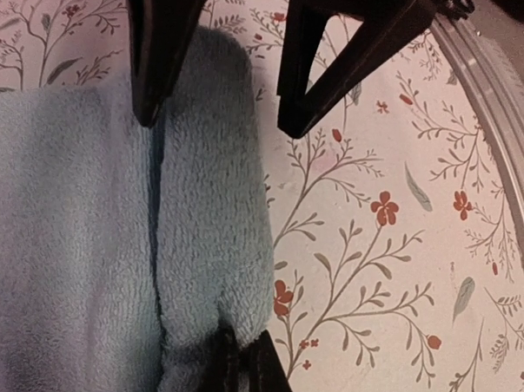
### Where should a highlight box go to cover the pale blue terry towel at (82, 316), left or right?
Left.

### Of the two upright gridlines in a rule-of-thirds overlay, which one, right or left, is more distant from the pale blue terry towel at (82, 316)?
Right.

